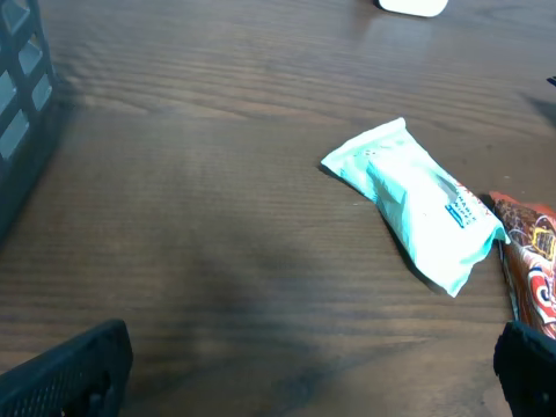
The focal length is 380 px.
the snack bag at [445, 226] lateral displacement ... Right by 0.083 m.
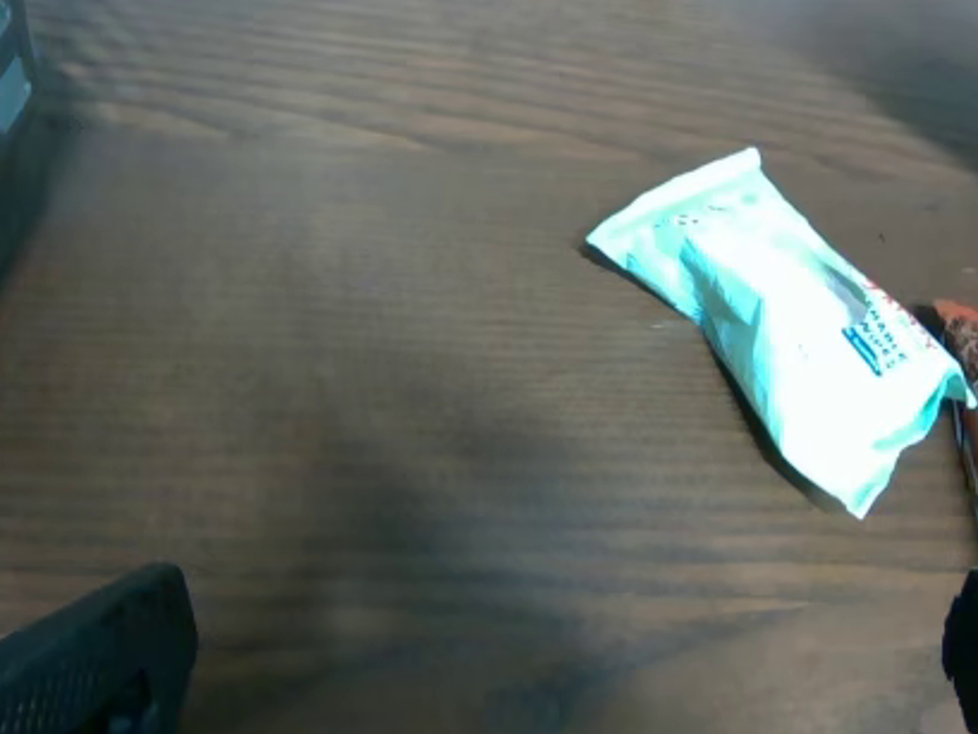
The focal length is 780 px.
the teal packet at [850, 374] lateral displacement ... Right by 0.085 m.
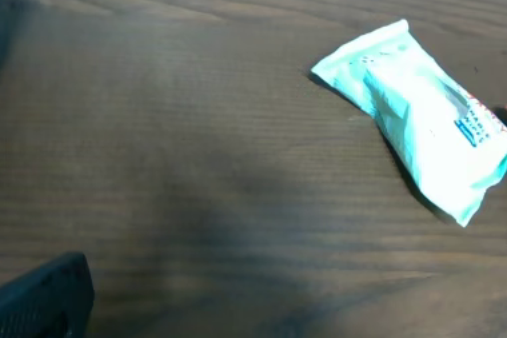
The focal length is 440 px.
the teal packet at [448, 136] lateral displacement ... Right by 0.081 m.
